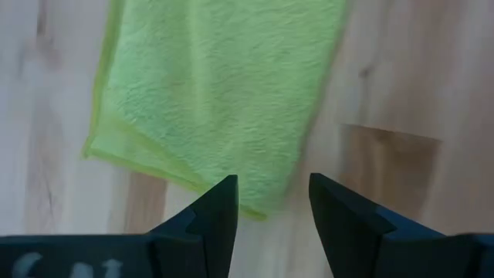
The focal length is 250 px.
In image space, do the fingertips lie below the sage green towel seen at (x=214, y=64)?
Yes.

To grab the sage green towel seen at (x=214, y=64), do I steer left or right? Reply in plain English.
In the photo, the sage green towel is found to the left of the gripper.

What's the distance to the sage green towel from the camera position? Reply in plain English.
The depth of the sage green towel is 13.8 cm.

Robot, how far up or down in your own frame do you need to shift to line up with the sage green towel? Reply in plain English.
To line the gripper up with the sage green towel in its own frame, it must move 4.8 cm up.

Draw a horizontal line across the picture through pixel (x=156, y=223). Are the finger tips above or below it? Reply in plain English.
In the picture, the finger tips are above pixel (x=156, y=223).

